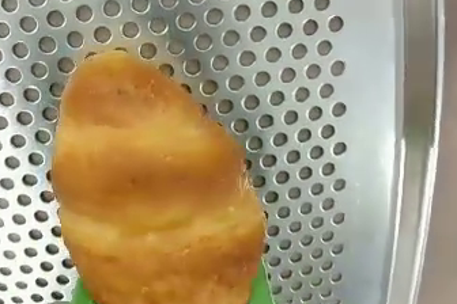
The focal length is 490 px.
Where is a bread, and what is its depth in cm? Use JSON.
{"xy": [162, 215], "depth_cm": 10.4}
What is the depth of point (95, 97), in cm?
10.6
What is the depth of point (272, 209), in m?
0.164
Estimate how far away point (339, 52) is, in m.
0.144
